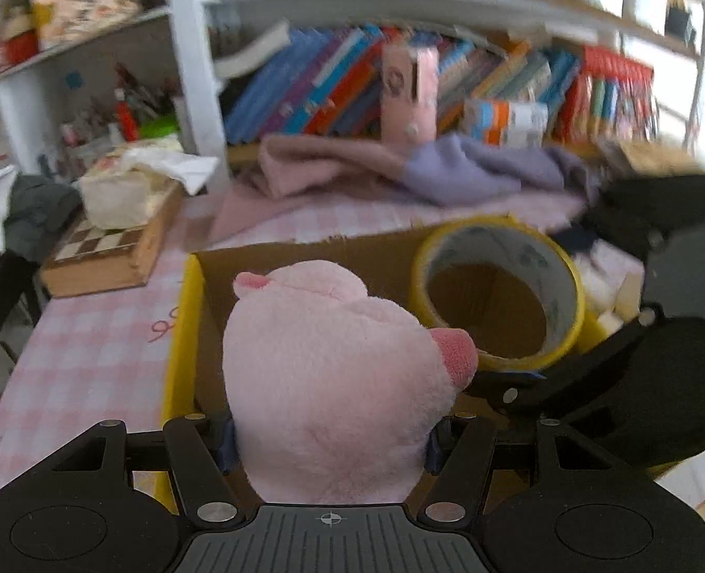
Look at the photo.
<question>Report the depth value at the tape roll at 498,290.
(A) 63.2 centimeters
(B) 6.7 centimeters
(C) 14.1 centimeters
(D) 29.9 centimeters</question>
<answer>D</answer>
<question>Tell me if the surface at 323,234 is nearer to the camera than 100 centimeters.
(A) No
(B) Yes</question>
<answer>B</answer>
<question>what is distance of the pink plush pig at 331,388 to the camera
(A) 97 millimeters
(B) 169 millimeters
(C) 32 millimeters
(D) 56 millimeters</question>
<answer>A</answer>
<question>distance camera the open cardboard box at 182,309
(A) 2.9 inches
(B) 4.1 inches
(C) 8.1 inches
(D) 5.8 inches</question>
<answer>C</answer>
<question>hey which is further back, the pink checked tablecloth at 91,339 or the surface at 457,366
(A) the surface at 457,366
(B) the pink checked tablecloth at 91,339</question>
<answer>B</answer>
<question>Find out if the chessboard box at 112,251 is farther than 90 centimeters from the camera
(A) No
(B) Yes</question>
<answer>A</answer>
